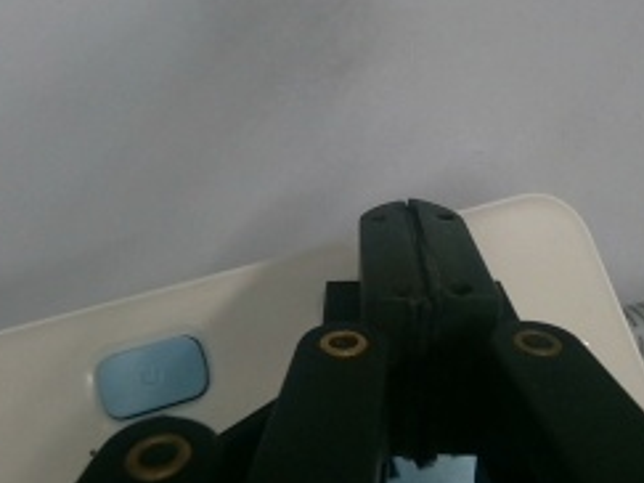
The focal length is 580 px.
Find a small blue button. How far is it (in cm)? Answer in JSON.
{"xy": [152, 378], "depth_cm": 10.0}
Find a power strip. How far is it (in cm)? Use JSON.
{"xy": [11, 380], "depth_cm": 9.8}
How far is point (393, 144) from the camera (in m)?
0.15
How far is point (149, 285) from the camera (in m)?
0.13
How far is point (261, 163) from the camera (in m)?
0.15
